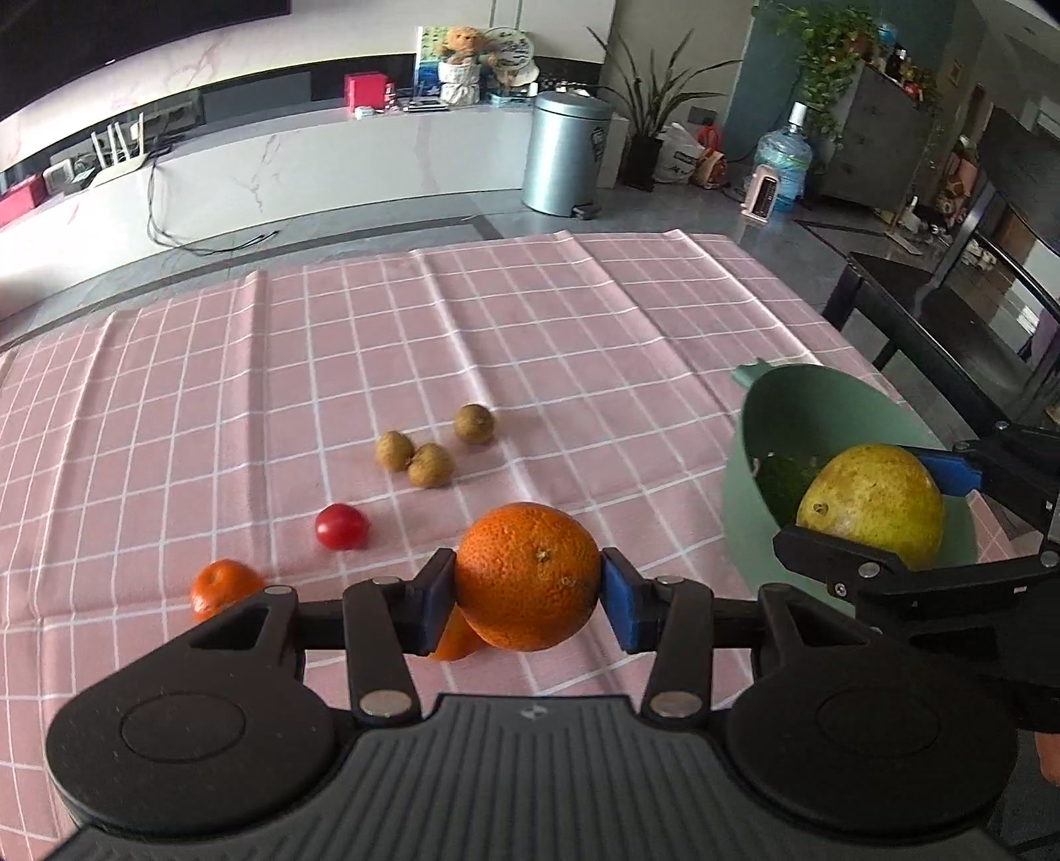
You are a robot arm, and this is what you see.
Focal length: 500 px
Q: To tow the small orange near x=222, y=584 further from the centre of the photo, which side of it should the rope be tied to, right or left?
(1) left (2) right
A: 1
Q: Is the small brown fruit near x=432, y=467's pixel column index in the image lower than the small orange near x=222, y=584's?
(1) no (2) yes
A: 1
